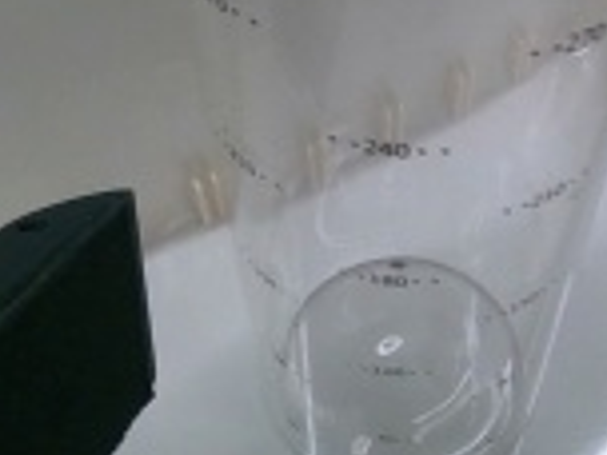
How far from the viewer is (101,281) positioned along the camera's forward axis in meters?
0.085

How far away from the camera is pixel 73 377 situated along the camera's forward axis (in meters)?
0.082

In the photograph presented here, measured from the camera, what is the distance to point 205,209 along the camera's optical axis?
21.2cm

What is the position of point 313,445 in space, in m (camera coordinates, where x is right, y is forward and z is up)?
(0.003, 0.170, -0.041)

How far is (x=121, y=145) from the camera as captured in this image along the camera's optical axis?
7.55 inches

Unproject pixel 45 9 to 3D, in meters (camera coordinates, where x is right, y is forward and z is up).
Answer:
(-0.045, 0.163, 0.040)

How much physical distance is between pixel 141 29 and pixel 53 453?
0.112 meters

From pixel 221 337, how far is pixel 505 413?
0.214 feet

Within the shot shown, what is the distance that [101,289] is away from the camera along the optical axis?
0.085 m

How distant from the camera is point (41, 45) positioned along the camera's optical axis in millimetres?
168

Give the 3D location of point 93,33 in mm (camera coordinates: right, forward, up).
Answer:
(-39, 171, 37)

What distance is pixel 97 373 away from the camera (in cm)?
8.6

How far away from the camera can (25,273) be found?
7.7 centimetres

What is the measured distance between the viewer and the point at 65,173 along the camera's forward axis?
0.190 metres
